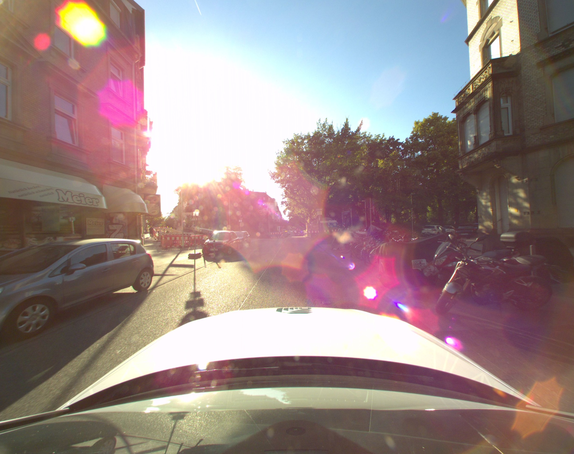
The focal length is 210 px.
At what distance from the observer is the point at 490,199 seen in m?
12.2

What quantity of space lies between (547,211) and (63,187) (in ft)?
63.6

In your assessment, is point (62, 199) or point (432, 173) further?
point (432, 173)

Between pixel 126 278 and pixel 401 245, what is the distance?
22.7 feet

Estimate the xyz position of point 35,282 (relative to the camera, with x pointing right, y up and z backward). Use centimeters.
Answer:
(-422, -93, -355)

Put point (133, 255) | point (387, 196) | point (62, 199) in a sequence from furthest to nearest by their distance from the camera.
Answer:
point (387, 196), point (62, 199), point (133, 255)

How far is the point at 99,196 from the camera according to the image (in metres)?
8.92

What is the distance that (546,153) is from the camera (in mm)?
9380

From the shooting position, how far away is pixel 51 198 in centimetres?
710

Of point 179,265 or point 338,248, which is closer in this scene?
point 179,265

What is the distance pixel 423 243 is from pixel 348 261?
4501 mm

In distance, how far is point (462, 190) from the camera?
31.7m

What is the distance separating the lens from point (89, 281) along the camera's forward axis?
4.39m

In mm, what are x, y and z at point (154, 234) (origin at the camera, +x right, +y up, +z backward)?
(-21228, -1340, -33349)

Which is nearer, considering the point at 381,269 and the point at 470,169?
the point at 381,269

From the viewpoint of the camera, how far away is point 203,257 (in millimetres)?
12431

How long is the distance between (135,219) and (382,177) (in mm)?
26537

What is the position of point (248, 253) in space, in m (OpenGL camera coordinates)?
(-2.83, -1.81, -14.38)

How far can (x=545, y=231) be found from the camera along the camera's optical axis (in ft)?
30.9

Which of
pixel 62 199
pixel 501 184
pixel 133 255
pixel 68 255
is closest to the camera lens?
pixel 68 255

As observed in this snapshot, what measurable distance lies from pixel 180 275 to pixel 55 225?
140ft

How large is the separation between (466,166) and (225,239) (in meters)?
15.2

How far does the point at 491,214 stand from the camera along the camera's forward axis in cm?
1220
